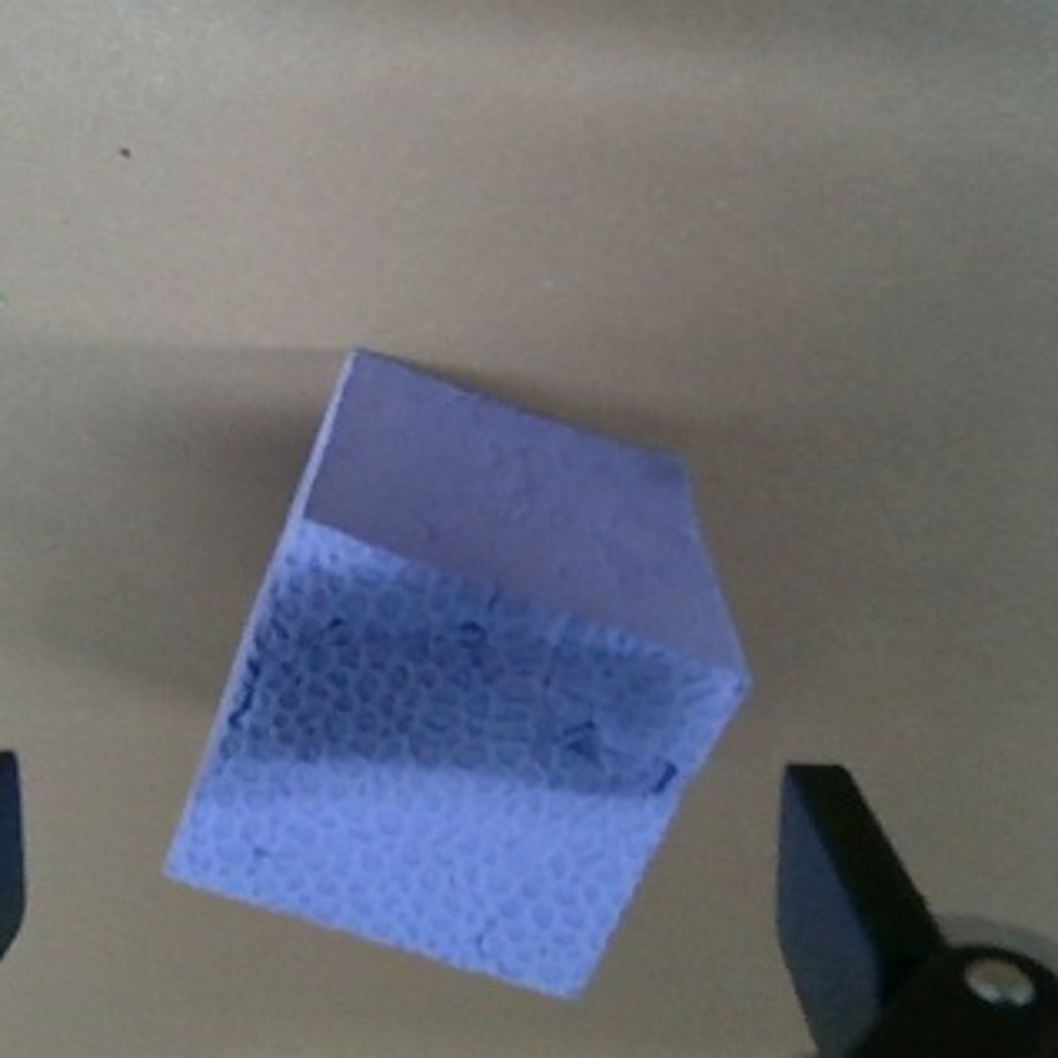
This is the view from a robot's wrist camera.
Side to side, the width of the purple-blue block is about 0.061 m.
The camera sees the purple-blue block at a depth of 0.161 m.
